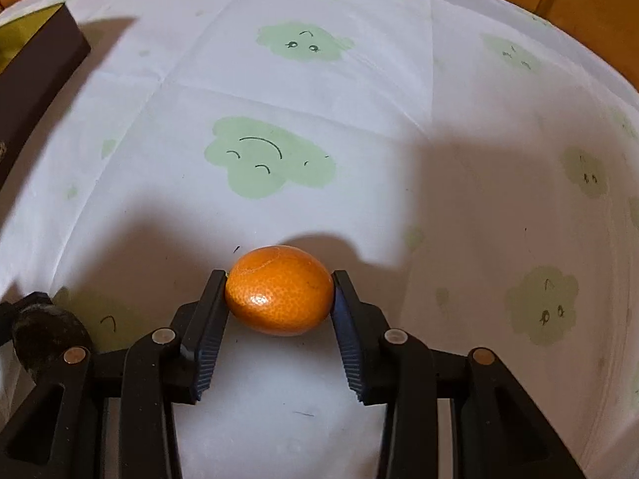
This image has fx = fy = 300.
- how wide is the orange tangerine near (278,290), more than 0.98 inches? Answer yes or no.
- Yes
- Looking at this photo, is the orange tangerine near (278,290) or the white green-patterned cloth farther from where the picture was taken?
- The white green-patterned cloth
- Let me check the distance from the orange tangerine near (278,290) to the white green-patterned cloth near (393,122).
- 4.6 inches
